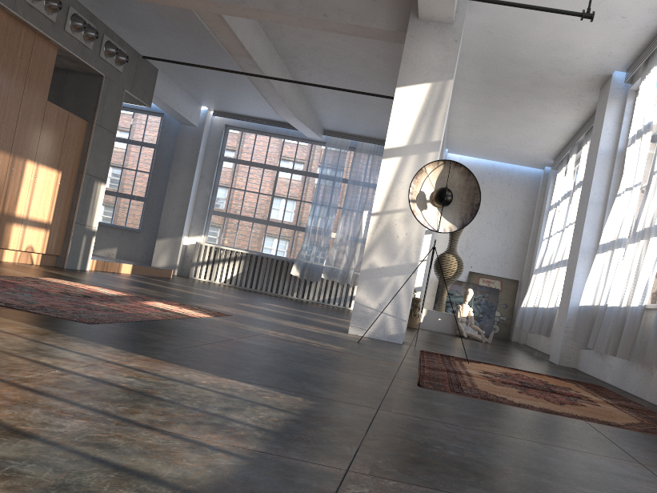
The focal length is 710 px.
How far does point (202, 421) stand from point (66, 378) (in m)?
0.57

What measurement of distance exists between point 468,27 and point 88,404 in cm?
790

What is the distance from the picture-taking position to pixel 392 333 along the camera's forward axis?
7.46 meters

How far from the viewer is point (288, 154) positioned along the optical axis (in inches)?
668

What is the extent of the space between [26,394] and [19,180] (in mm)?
7379

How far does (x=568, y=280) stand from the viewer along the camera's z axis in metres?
9.60

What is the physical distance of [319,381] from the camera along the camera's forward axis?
349 centimetres

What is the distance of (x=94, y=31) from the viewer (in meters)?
9.44

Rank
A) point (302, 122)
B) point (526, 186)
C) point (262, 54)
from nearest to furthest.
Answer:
1. point (262, 54)
2. point (302, 122)
3. point (526, 186)

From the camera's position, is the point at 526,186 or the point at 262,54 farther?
the point at 526,186

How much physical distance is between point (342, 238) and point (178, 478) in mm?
14703

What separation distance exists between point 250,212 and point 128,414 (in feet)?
49.2

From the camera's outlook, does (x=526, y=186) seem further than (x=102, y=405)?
Yes

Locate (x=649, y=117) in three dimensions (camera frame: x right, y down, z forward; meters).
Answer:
(3.63, -1.47, 7.87)

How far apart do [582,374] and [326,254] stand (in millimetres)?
8652

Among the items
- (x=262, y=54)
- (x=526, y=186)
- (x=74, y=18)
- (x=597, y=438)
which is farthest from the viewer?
(x=526, y=186)

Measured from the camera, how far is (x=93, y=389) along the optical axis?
234 centimetres

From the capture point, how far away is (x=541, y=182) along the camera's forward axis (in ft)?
51.9

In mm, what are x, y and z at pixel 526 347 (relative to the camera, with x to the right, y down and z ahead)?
(3763, 1926, 13207)

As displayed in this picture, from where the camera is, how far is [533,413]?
376 cm

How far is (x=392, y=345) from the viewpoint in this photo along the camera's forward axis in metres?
7.00

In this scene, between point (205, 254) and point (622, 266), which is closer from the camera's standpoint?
point (622, 266)

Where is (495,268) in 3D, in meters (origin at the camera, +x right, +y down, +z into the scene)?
(3.85, 0.50, 16.07)
